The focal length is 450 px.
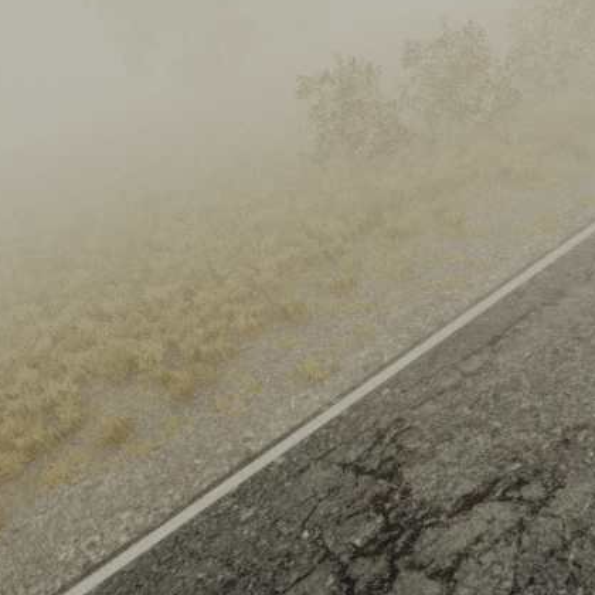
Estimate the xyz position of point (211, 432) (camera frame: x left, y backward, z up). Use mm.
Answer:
(1181, -5926, -1853)

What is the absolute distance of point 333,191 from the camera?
40.1 feet

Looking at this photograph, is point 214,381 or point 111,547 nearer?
point 111,547

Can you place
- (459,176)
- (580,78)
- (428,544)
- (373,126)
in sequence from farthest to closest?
(580,78)
(373,126)
(459,176)
(428,544)

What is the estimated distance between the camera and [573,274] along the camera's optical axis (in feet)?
23.5

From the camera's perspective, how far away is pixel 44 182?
22938 millimetres

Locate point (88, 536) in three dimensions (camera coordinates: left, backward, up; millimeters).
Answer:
(2464, -4806, -2815)

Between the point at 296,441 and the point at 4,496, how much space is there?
163 inches

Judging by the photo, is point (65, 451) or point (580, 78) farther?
point (580, 78)

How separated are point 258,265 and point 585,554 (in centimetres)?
695

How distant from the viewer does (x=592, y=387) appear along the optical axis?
5.21 m

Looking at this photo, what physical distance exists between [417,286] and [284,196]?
6.38 meters

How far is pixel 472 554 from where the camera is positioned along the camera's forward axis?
383cm

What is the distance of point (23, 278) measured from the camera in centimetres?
1164

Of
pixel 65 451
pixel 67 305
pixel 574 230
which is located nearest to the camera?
pixel 65 451

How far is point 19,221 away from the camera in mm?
17271

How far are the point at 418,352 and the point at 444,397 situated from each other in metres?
0.96

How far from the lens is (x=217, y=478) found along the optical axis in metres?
5.20

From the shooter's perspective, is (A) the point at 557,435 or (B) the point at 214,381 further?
(B) the point at 214,381

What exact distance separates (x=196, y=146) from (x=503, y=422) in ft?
64.7

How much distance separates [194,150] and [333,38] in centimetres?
3287

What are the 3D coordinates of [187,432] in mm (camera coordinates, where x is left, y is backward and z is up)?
(1539, -6005, -1889)
